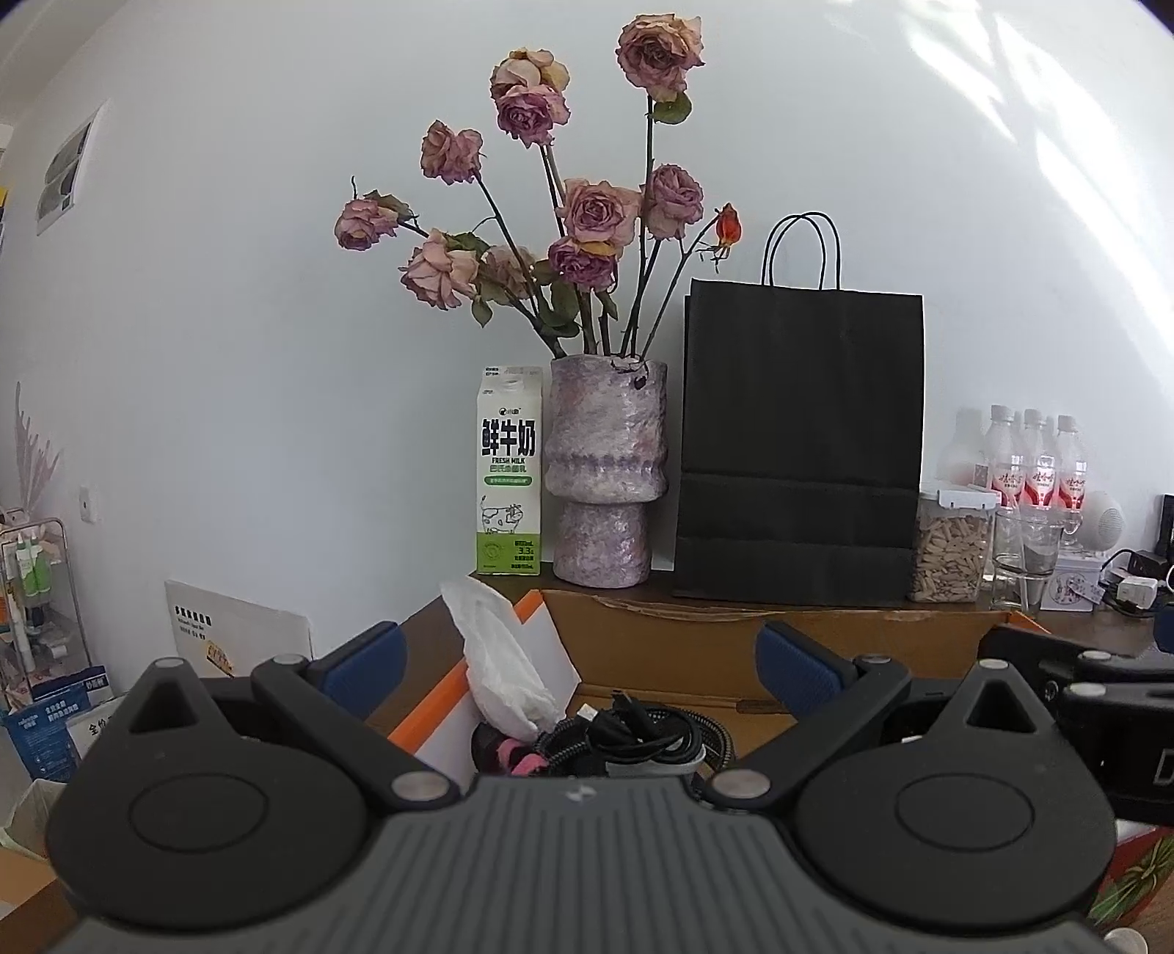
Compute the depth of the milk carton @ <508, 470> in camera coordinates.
The distance between the lens and the milk carton @ <508, 470> is 59.6 centimetres.
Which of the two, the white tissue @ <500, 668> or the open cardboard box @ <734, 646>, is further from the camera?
Between the white tissue @ <500, 668> and the open cardboard box @ <734, 646>, the one lying at greater depth is the open cardboard box.
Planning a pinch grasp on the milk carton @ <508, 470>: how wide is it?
The milk carton @ <508, 470> is roughly 7.1 centimetres across.
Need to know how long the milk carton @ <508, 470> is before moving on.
The estimated length of the milk carton @ <508, 470> is 23.6 centimetres.
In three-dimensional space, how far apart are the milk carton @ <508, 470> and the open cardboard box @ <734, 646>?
The vector from the milk carton @ <508, 470> to the open cardboard box @ <734, 646> has a length of 34.5 centimetres.
